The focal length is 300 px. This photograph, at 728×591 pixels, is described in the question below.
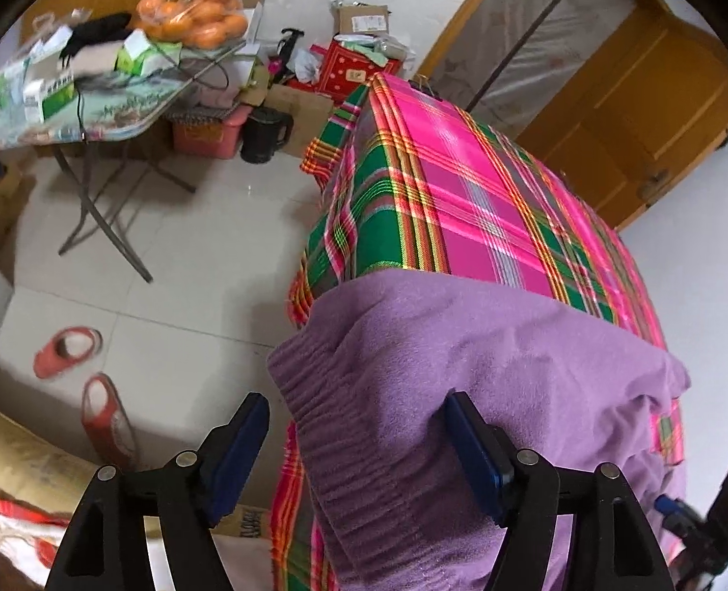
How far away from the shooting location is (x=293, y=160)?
124.8 cm

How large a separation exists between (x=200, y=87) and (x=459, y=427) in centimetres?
128.7

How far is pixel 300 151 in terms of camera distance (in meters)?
1.243

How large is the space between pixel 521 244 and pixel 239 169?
1177 mm

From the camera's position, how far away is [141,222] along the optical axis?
807 millimetres

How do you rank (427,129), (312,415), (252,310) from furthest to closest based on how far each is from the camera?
(252,310) > (427,129) > (312,415)

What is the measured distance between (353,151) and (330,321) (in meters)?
0.204

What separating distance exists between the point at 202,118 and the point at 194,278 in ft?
1.959

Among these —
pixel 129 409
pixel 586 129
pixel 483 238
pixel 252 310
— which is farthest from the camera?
pixel 586 129

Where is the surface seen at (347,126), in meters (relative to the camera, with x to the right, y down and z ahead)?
(-0.024, -0.255, 0.405)

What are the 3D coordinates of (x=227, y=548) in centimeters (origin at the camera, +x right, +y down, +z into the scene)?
(-17.3, 31.3, 25.0)

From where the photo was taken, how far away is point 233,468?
6.9 centimetres

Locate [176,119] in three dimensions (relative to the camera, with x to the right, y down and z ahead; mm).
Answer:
(-676, -660, 812)

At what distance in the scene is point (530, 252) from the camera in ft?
0.739

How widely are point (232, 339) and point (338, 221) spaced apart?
679mm

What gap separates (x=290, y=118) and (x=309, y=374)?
126.3 cm

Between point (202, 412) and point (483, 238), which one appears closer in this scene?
point (483, 238)

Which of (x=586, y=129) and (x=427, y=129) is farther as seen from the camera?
(x=586, y=129)

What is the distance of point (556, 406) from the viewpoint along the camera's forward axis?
11.7cm

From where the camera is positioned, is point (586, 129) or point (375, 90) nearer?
point (375, 90)

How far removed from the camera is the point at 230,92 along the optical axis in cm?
88.2

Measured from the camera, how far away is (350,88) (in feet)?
3.289

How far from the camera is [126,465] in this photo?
46.4 centimetres
